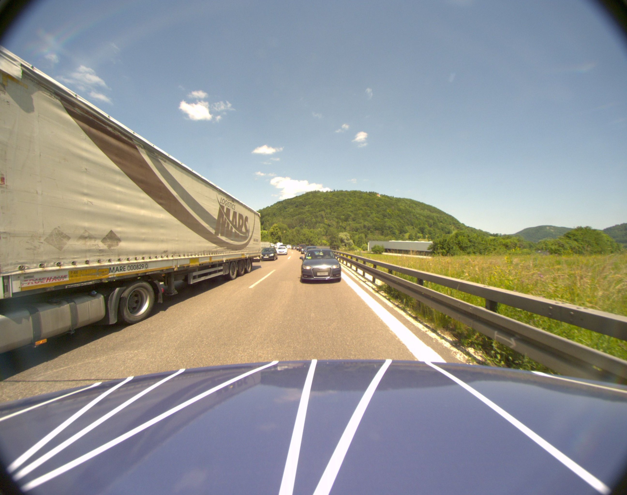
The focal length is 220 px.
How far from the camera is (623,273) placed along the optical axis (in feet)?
29.3

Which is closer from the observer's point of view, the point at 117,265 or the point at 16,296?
the point at 16,296

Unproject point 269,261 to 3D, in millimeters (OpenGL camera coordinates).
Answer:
(-4823, -1242, -23539)

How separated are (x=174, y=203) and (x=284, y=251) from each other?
101ft

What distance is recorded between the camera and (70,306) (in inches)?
143

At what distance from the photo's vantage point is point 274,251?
992 inches

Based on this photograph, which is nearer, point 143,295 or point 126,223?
point 126,223

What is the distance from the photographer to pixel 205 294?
7.98 m

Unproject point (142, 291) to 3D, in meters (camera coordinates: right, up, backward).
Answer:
(-3.79, -0.91, -4.86)

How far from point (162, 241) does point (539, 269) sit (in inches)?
698

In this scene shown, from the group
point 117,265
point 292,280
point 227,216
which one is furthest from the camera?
point 292,280

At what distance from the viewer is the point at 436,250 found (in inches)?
2324

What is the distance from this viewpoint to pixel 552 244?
167 ft

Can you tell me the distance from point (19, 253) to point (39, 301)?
27.1 inches

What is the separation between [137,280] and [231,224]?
5.93 m

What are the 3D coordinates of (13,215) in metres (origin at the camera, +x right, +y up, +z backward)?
(-3.81, 0.43, -2.78)

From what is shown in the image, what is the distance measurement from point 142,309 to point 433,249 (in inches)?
2668

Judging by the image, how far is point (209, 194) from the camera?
8.12 metres

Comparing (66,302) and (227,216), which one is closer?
(66,302)

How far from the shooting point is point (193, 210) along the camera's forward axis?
275 inches

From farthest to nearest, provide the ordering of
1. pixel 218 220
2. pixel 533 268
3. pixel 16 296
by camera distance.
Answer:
pixel 533 268
pixel 218 220
pixel 16 296

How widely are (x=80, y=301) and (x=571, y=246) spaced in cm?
7585

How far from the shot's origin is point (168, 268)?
5.73 meters
